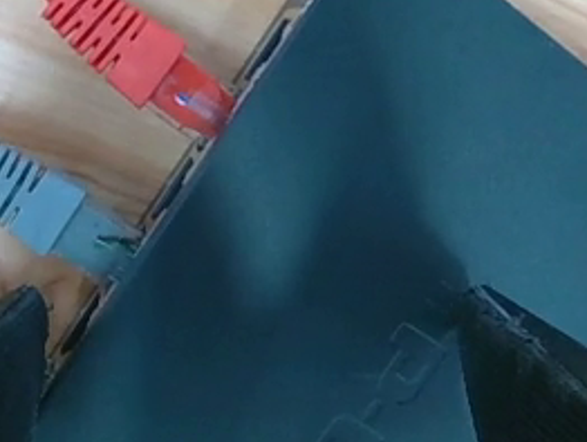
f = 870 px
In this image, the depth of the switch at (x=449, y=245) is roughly 14.5 cm.
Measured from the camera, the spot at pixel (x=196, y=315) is 14.2 cm away.
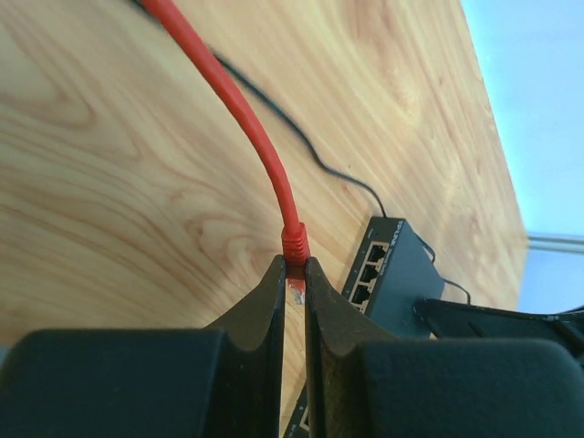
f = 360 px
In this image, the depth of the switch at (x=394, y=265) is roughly 22.6 cm.
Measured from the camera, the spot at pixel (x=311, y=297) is 10.5 cm away.
